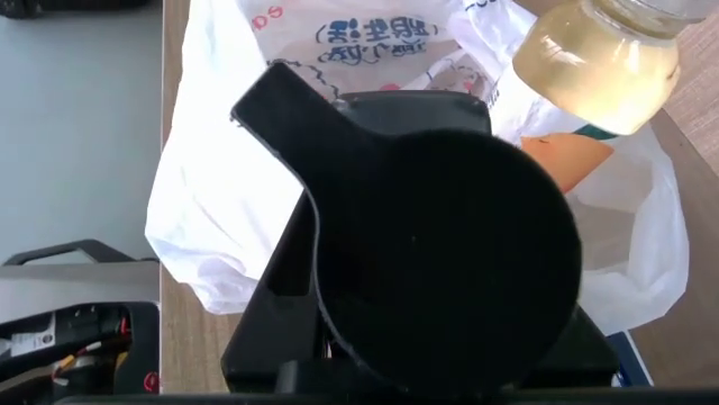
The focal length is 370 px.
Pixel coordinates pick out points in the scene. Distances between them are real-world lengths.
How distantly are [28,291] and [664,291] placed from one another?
0.85 meters

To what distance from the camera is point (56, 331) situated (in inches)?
24.21

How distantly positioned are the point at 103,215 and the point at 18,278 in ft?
1.18

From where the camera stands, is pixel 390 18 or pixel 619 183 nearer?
pixel 619 183

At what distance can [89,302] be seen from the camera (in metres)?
0.64

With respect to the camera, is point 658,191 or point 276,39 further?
point 276,39

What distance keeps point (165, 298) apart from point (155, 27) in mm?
1460

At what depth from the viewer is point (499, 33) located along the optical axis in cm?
28.1

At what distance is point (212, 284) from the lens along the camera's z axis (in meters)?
0.18

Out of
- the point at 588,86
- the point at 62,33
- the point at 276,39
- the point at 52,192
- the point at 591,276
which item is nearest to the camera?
the point at 588,86

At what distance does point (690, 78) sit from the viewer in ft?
1.19

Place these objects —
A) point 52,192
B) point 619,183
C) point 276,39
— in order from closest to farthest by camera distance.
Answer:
1. point 619,183
2. point 276,39
3. point 52,192

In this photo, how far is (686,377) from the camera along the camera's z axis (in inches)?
9.42

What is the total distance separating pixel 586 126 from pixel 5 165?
4.292 feet

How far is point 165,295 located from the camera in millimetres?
197

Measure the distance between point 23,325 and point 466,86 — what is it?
78.2 cm

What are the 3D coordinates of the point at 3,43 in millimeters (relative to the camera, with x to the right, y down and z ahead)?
(-1114, -489, 1136)

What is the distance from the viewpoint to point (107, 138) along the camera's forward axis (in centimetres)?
106.8

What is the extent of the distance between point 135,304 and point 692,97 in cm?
83.9

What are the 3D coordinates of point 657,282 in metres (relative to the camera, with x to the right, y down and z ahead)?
(0.137, 0.038, 0.167)

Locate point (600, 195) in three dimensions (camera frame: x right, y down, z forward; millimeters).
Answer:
(146, -3, 221)

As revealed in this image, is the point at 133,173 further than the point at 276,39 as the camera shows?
Yes

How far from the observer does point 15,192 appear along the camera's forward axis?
0.93 m
